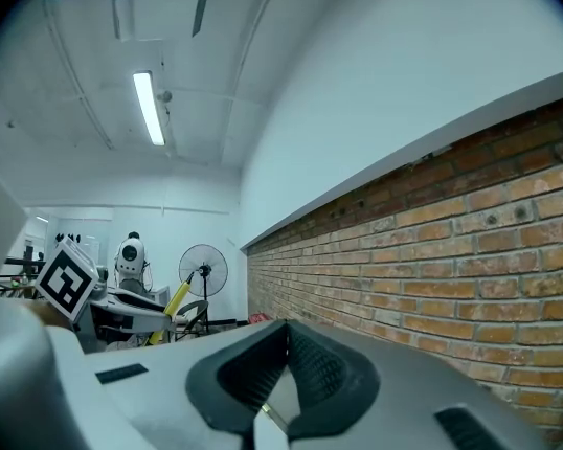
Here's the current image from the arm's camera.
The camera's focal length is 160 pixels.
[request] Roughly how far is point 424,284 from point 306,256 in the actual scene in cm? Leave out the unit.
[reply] 69.8
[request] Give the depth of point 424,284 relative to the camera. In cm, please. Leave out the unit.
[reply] 35.5
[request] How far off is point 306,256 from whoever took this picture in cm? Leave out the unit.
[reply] 99.5
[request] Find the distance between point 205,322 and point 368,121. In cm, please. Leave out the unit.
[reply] 244.5
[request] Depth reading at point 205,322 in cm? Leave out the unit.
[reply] 174.5
